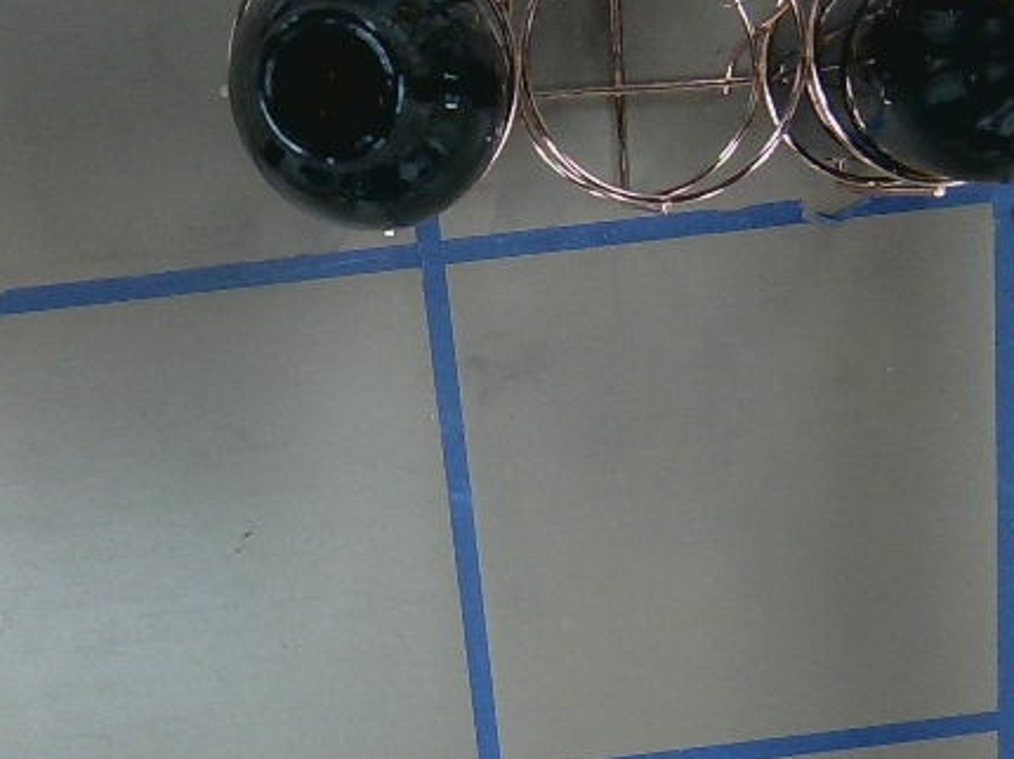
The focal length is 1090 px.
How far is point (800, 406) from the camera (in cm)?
46.4
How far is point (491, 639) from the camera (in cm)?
48.2
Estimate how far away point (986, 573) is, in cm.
48.4
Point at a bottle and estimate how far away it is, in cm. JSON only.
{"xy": [371, 76], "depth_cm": 18.8}
